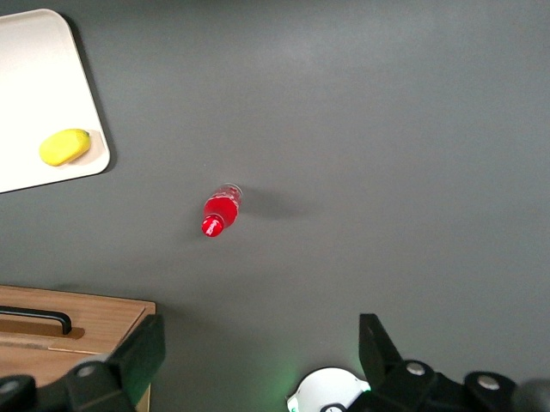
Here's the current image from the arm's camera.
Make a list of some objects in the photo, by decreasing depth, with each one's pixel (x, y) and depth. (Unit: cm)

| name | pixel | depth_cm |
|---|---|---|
| white tray | [45, 90] | 54.7 |
| yellow mango | [65, 146] | 53.2 |
| wooden drawer box | [39, 348] | 48.2 |
| red bottle | [221, 210] | 47.8 |

